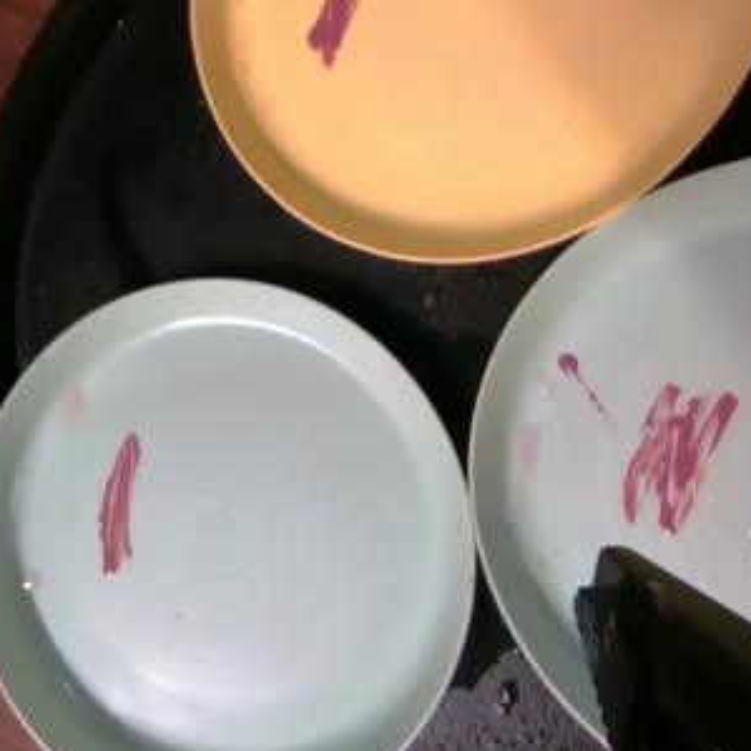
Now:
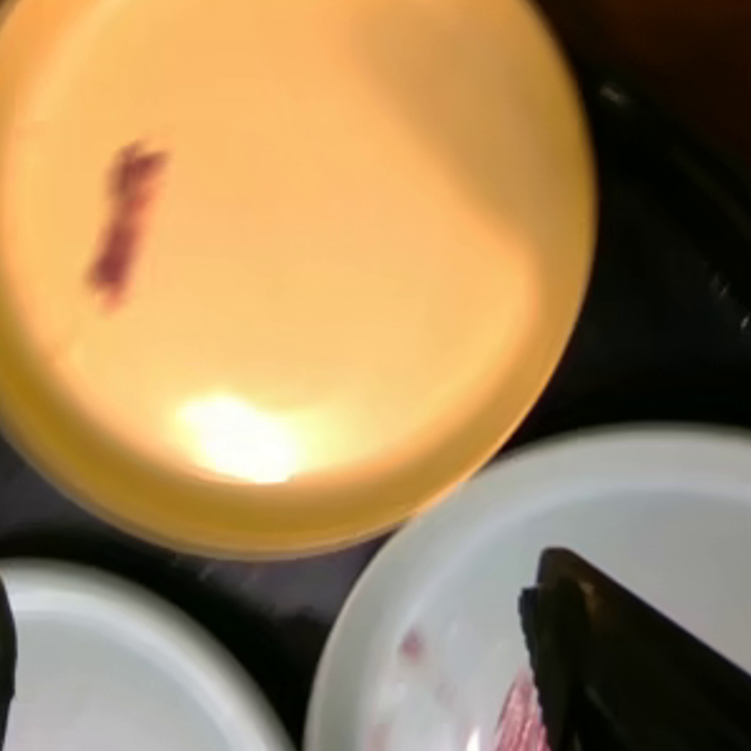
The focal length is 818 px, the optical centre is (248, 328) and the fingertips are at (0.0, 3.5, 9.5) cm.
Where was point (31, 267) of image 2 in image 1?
[254, 30]
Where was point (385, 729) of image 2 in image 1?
[537, 432]
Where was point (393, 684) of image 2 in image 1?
[546, 394]
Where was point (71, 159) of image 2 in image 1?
out of view
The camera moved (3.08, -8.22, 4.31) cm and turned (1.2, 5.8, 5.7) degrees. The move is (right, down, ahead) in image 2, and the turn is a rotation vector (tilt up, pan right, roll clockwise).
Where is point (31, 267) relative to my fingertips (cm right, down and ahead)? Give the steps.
Same point in image 1: (254, 30)
Lens distortion: small
Corrected for the turn = (254, 30) rotated by (-1.2, -5.8, -5.7) degrees = (143, 52)
Parallax in y = 52 - 267 = -215 px
Pixels from centre = 52 - 328 = -276 px
Depth = (focal length * move down - pixels from centre * move ahead) / parallax = (818 * (-8.22) - (-276) * 4.31) / (-215) = (-6723.96 - (-1189.56)) / (-215) = -5534.4 / (-215) = 25.7 cm
Right of the camera = (x - centre x) * depth / focal length = (31 - 248) * 25.7 / 818 = -6.8 cm
Down from the camera = (y - centre y) * depth / focal length = (267 - 328) * 25.7 / 818 = -1.9 cm
From the fingertips = (right, down, depth) - fingertips = (-6.8, -1.9, 25.7) - (0.0, 3.5, 9.5) = (-6.8, -5.4, 16.2) cm
Between the fingers? no
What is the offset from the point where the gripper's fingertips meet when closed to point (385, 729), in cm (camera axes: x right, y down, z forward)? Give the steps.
Same point in image 1: (537, 432)
Lens distortion: small
Corrected for the turn = (537, 432) rotated by (-1.2, -5.8, -5.7) degrees = (457, 422)
Parallax in y = 422 - 729 = -307 px
Pixels from centre = 422 - 328 = 94 px
Depth = (focal length * move down - pixels from centre * move ahead) / parallax = (818 * (-8.22) - 94 * 4.31) / (-307) = (-6723.96 - 405.14) / (-307) = -7129.1 / (-307) = 23.2 cm
Right of the camera = (x - centre x) * depth / focal length = (385 - 248) * 23.2 / 818 = 3.9 cm
Down from the camera = (y - centre y) * depth / focal length = (729 - 328) * 23.2 / 818 = 11.4 cm
From the fingertips = (right, down, depth) - fingertips = (3.9, 11.4, 23.2) - (0.0, 3.5, 9.5) = (3.9, 7.9, 13.7) cm
Between the fingers? no
